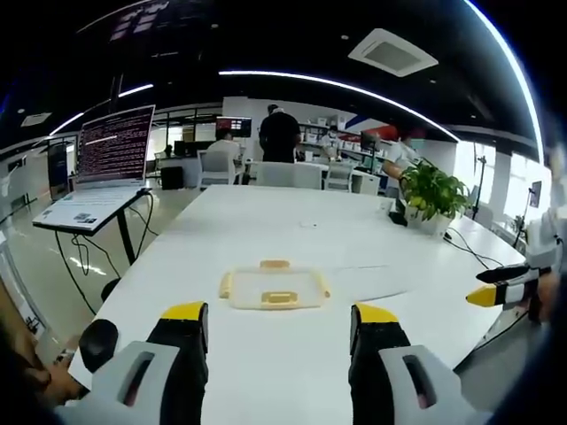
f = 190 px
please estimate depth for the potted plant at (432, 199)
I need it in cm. 60.2
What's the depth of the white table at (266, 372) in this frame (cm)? 18.3
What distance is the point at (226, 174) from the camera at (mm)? 2245
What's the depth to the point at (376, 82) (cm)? 297.1
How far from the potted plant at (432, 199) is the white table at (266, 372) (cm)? 84.0
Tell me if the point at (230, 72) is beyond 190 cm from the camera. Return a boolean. true
